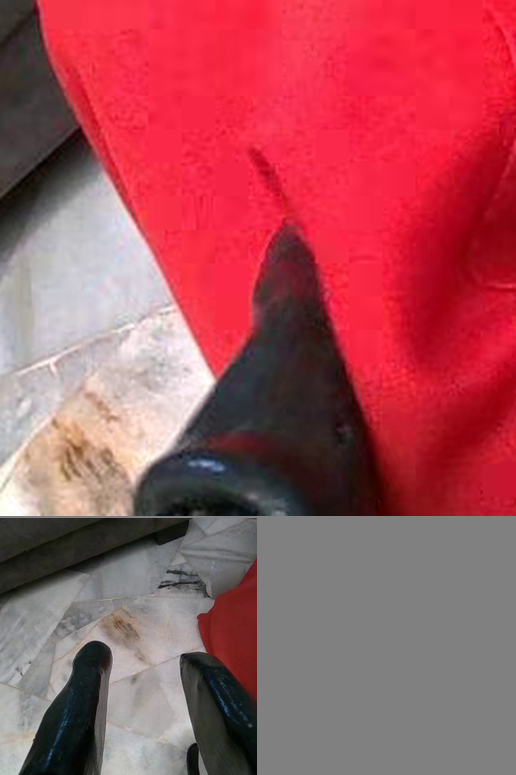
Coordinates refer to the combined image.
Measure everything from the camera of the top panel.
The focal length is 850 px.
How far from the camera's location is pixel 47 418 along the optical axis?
0.886m

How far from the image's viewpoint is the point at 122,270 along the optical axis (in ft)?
3.003

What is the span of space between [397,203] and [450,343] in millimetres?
11

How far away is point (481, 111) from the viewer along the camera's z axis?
6.8cm

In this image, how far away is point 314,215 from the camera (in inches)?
2.68

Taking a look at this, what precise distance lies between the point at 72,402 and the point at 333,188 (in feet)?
2.764

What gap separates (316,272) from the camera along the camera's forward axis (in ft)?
0.244

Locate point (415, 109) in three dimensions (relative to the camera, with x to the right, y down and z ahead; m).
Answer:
(0.013, -0.012, 0.068)

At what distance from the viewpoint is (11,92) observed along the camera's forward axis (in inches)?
33.71

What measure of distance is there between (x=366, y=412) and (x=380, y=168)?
0.019m

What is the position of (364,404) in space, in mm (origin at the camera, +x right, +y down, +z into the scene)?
(8, 11, 63)

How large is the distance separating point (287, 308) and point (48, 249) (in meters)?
0.958

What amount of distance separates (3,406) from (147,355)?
191 mm

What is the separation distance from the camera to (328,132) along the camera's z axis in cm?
6.9

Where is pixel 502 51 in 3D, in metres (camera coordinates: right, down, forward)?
(0.021, -0.018, 0.072)

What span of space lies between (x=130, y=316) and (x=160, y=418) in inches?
4.86

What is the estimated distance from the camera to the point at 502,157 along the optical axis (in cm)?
6.9

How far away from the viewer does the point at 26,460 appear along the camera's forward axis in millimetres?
878
